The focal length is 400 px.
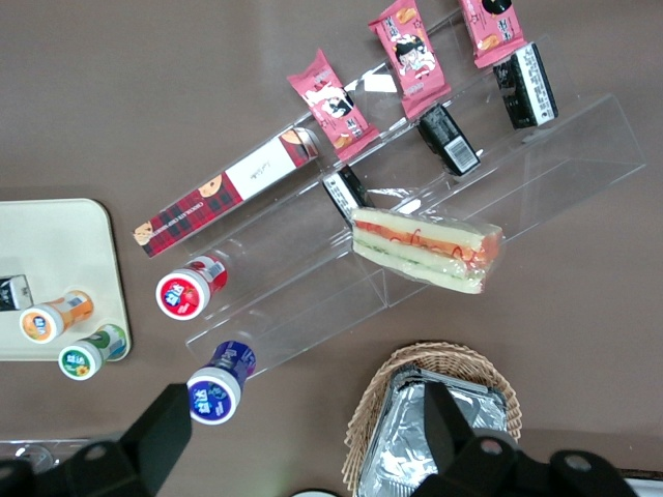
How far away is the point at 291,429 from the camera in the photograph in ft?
2.163

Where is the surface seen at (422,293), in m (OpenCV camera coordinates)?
(0.126, 0.065, 0.585)

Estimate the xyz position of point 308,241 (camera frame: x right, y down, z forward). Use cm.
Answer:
(-4.0, -1.1, 58.1)

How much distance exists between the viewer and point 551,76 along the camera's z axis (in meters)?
0.500

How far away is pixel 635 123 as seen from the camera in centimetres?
50.7

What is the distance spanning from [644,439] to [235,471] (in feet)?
2.160

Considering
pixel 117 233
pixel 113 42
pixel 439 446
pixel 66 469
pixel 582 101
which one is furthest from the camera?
pixel 117 233

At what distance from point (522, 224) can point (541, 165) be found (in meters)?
0.082

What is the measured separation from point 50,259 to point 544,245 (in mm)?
747

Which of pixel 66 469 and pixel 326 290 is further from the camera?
pixel 326 290

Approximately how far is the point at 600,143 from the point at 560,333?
0.270 metres

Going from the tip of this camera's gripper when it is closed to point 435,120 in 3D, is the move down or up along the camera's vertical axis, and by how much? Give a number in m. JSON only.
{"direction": "up", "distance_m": 0.181}

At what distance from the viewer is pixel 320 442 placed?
2.165ft

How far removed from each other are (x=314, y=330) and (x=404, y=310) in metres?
0.141

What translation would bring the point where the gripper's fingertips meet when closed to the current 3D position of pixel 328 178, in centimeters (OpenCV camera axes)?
(0.2, -12.7, 26.1)

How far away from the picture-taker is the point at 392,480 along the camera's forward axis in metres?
0.576

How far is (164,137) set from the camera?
56.8cm

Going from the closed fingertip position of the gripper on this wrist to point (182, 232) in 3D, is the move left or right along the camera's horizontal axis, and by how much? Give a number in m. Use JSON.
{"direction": "left", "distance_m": 0.174}

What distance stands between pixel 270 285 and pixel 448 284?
334 mm

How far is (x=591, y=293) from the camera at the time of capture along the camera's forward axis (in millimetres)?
562

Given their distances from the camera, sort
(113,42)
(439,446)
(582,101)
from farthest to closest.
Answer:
1. (113,42)
2. (582,101)
3. (439,446)

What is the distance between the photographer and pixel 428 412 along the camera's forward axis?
129 millimetres

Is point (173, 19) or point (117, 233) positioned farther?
point (117, 233)

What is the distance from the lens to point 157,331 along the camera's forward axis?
640mm

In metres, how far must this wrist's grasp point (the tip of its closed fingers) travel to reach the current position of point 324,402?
0.524

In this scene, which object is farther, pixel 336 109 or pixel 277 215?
pixel 277 215

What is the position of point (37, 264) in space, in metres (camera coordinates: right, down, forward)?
(-0.475, 0.025, 0.630)
